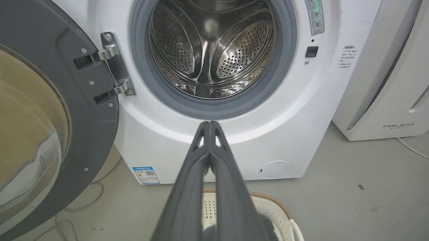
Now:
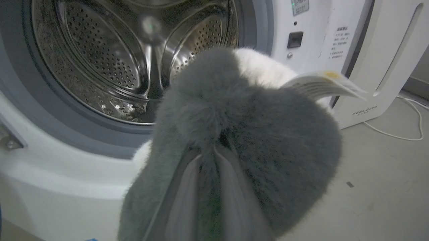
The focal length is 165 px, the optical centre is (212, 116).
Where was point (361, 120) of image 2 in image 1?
[394, 135]
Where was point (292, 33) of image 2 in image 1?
[310, 47]
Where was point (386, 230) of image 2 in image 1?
[382, 230]
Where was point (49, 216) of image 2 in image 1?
[131, 143]
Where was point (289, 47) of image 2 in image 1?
[306, 56]
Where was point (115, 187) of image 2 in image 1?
[173, 134]
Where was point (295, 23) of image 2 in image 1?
[312, 40]
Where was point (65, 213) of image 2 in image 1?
[141, 143]
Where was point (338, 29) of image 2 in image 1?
[345, 47]
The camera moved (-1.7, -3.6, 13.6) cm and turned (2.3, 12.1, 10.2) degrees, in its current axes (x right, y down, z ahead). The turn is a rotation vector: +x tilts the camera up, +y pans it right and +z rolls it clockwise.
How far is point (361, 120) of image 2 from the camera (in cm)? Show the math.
Same point in image 1: (394, 135)
Lens distortion: too large to triangulate
Depth ≈ 72.9 cm
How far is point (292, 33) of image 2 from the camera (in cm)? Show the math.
Same point in image 1: (310, 47)
Lens distortion: small
With the camera's turn undone = (310, 47) rotated by (-2.3, -12.1, -10.2) degrees = (255, 48)
Parallax in x = 255 - 292 = -37 px
Pixels from centre = 255 - 212 = 43 px
Depth = (focal length × move right - pixels from centre × move ahead) / parallax = (165 × (-1.7) - 43 × 13.6) / (-37) = (-280.5 - 584.8) / (-37) = -865.3 / (-37) = 23.4 cm
